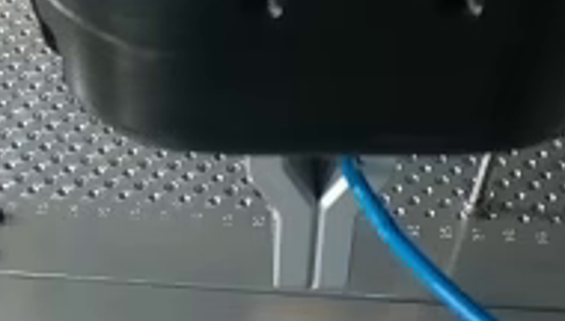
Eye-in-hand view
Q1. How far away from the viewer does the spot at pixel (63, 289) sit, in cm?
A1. Roughly 53.1 cm from the viewpoint.

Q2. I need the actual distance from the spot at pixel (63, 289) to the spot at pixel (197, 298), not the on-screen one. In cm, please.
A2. Close to 8.0 cm.

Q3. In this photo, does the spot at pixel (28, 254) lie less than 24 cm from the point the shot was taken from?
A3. No.

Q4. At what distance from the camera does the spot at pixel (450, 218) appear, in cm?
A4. Maybe 58.7 cm.

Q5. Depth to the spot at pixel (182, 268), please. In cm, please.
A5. Somewhere near 54.7 cm.

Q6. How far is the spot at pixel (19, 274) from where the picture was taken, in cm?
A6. Around 53.7 cm.

